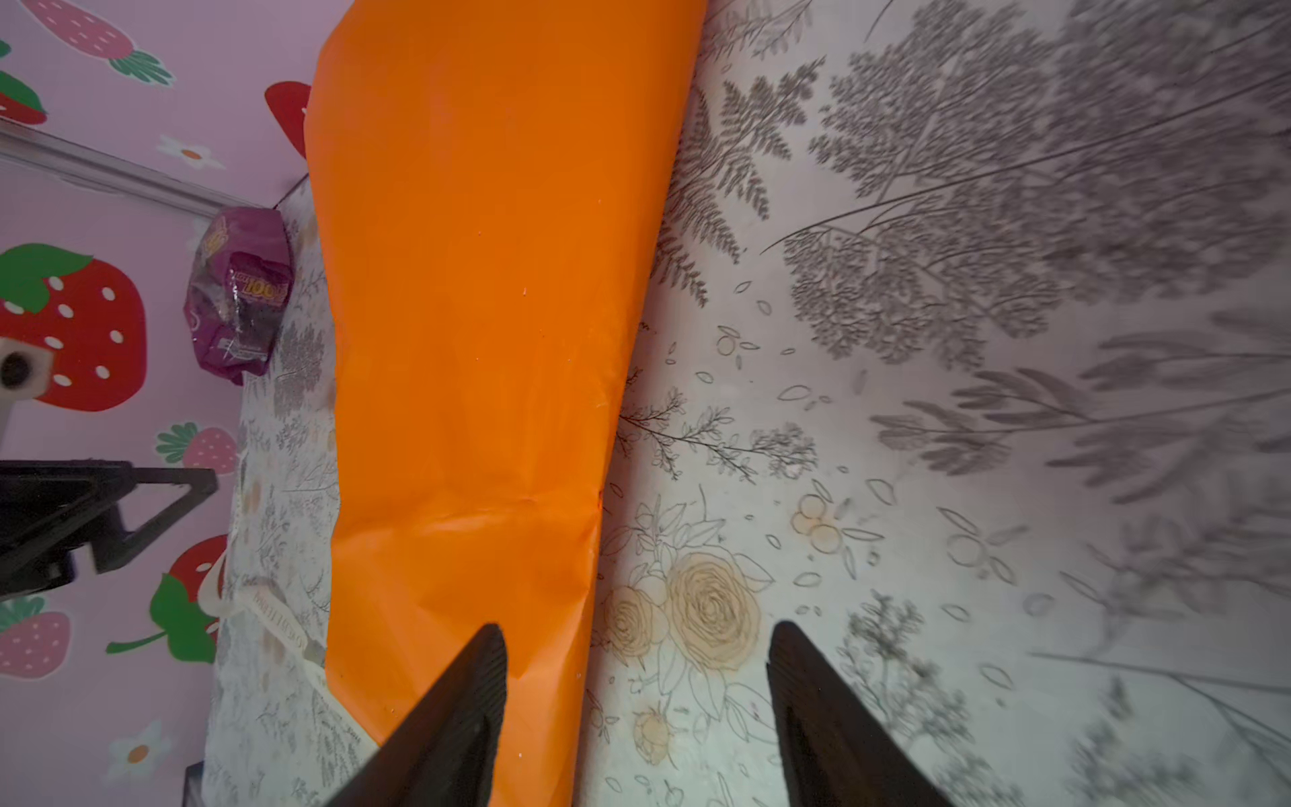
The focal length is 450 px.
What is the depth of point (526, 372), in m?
0.19
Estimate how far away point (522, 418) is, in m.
0.20
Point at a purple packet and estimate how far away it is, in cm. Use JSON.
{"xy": [239, 281], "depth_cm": 49.1}
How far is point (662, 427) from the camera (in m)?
0.19
